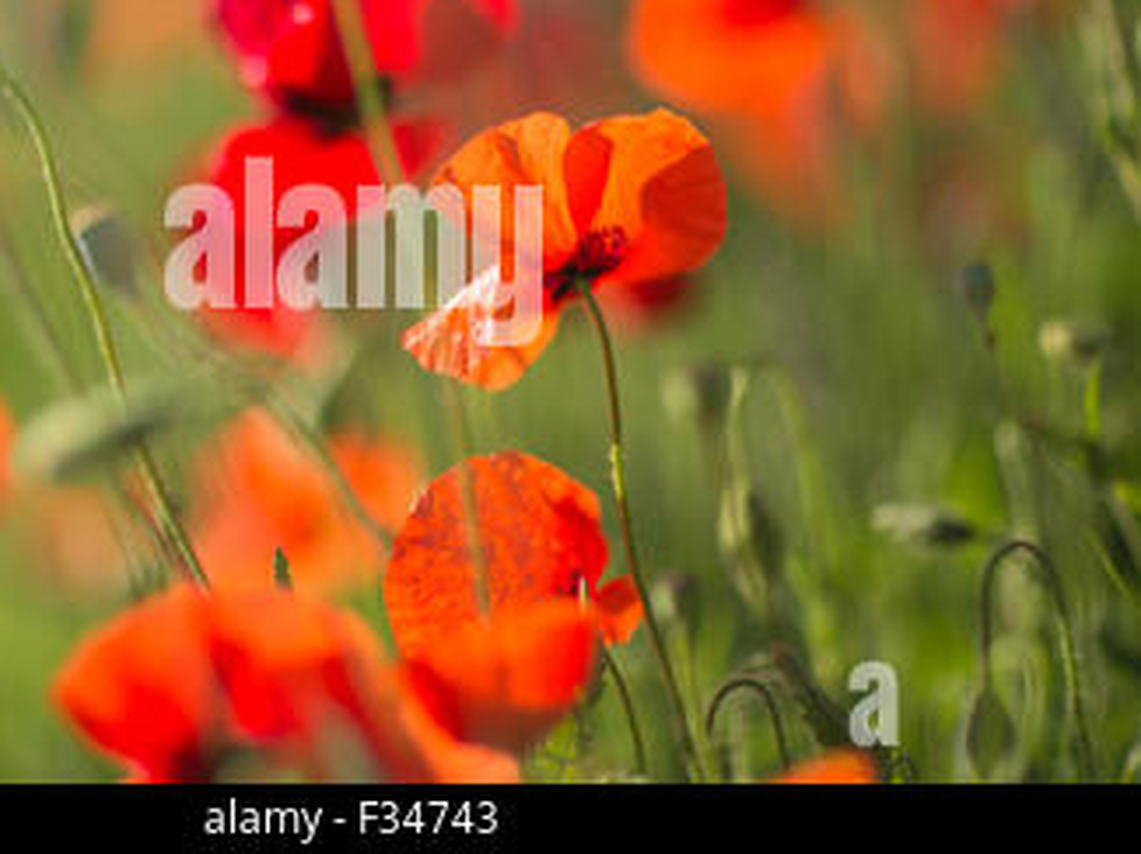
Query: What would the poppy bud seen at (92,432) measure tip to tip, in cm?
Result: 2.5 cm
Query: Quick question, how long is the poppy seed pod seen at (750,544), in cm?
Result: 2.4 cm
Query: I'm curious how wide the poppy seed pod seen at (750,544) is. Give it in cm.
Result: 1.0 cm
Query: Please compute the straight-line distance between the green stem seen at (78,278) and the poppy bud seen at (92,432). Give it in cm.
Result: 8.2 cm
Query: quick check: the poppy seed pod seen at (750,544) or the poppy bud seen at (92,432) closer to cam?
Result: the poppy bud
